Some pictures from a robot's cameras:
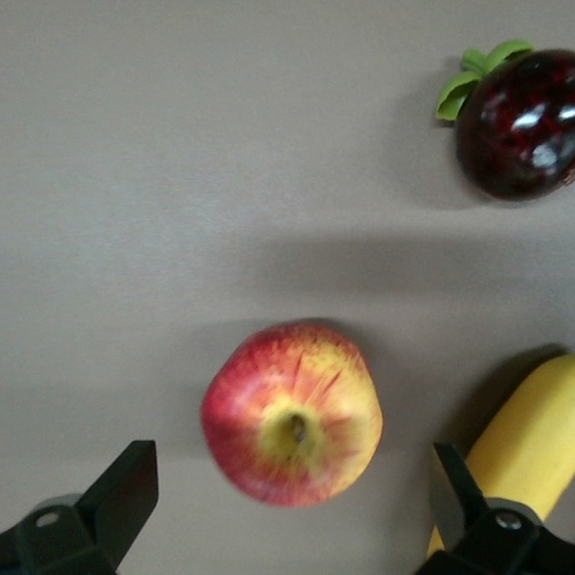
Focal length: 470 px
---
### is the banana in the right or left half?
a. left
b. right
b. right

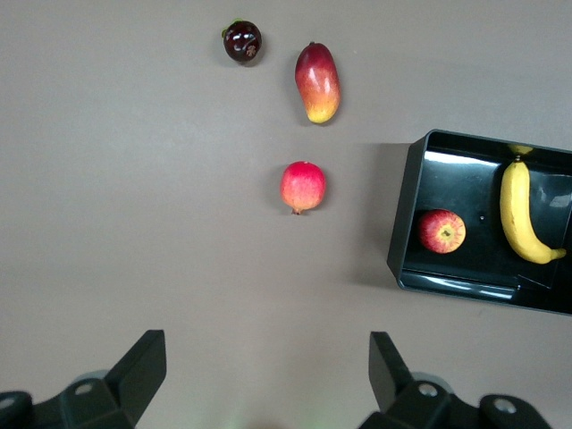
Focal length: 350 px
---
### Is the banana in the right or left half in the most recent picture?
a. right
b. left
a. right

